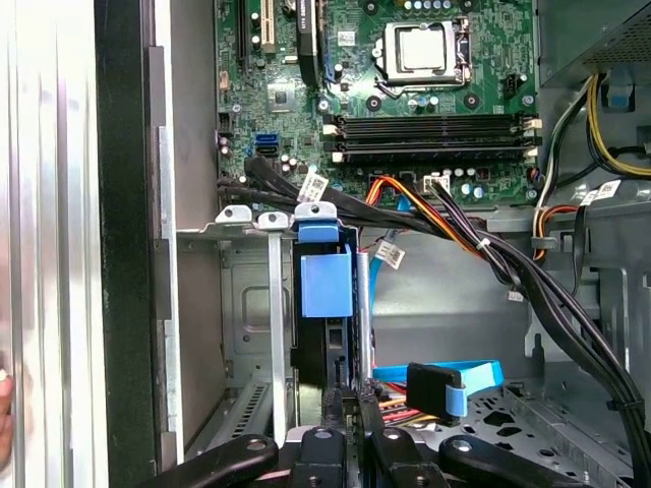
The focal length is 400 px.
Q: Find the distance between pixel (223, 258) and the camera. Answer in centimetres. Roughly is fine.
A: 32
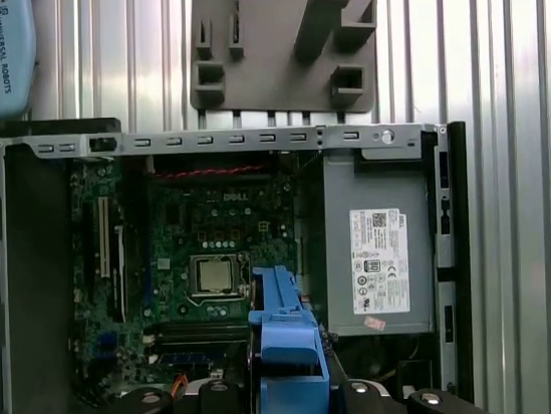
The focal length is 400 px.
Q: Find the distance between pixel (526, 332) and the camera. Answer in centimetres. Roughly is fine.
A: 47
